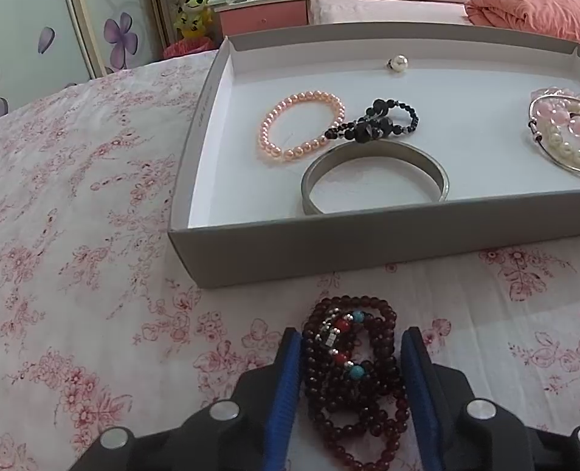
Measured in 3D, the distance from the spot at pixel (360, 59) to the spot at pixel (463, 354) is 0.238 m.
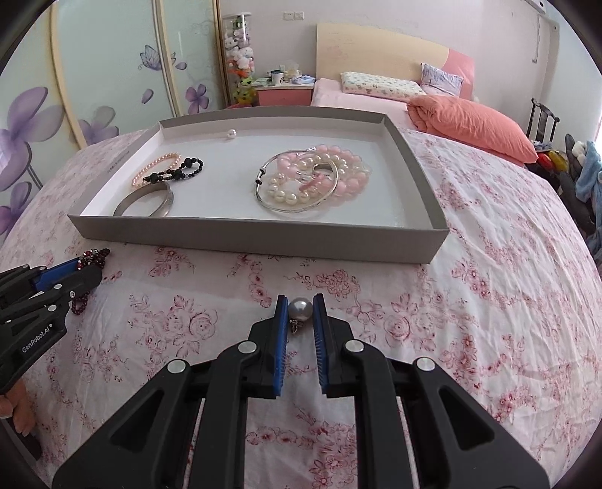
Measured in 3D, the distance from the spot at pixel (359, 108) to the spot at pixel (190, 419) is 1.454 m.
